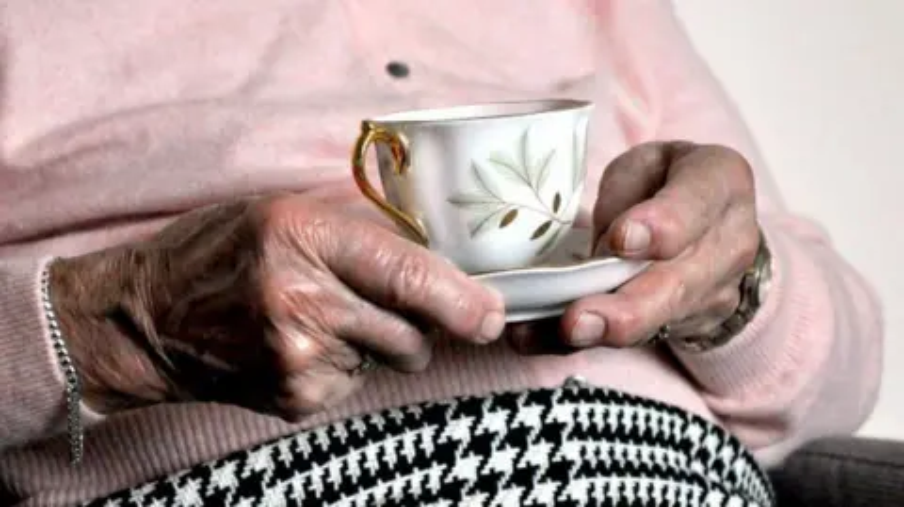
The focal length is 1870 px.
- the white teacup located at [481, 178]_width: 96 mm
- depth reading for the silver chain bracelet located at [66, 374]: 802 mm
- est. distance the silver chain bracelet located at [66, 374] to the white teacup located at [481, 178]: 198 mm
- the white saucer located at [560, 279] distance to camera: 738 mm
- the white teacup located at [481, 178] depth: 774 mm
